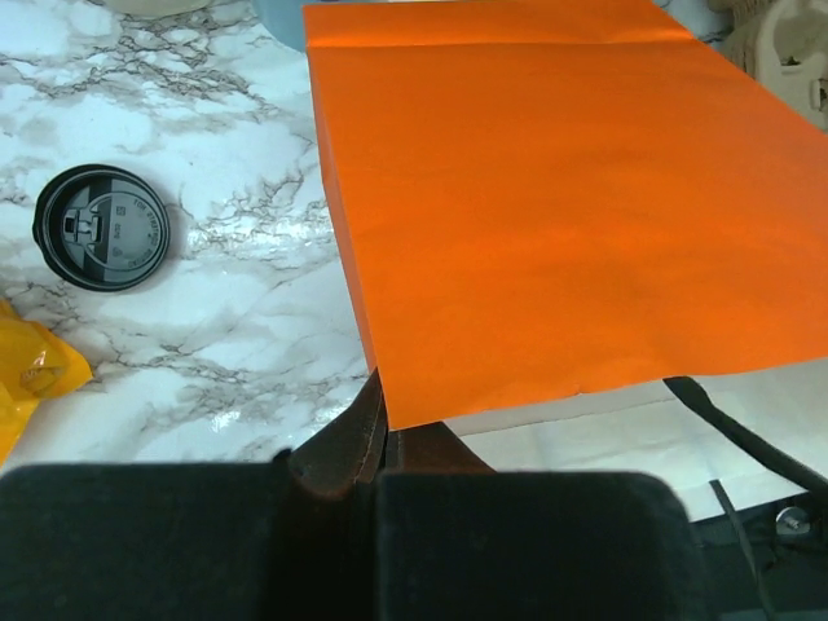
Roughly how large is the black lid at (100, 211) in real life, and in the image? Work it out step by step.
Actual size ≈ 9.2 cm
Opposite edges: (100, 164), (100, 290)
Size in pixels = 290 − 164 = 126 px
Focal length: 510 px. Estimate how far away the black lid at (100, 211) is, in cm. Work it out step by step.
Depth = focal length × actual size / size in pixels = 510 × 9.2 / 126 = 37.2 cm
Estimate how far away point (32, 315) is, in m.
0.387
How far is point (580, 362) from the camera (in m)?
0.132
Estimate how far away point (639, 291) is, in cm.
14.6
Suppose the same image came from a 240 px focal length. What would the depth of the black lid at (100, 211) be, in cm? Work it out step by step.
Depth = focal length × actual size / size in pixels = 240 × 9.2 / 126 = 17.5 cm
